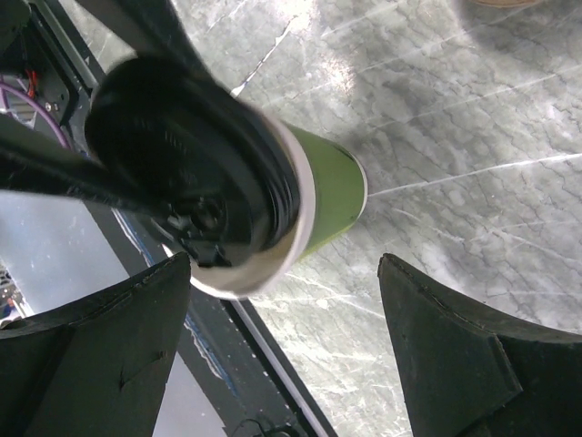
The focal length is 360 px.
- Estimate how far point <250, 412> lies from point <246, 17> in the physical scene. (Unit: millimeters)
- About 372 mm.
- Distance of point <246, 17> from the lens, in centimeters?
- About 25 cm.
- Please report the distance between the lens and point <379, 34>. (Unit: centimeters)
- About 21 cm.
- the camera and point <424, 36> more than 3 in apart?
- Yes.
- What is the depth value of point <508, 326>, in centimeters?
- About 7 cm.
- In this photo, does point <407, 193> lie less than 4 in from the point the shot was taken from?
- No.
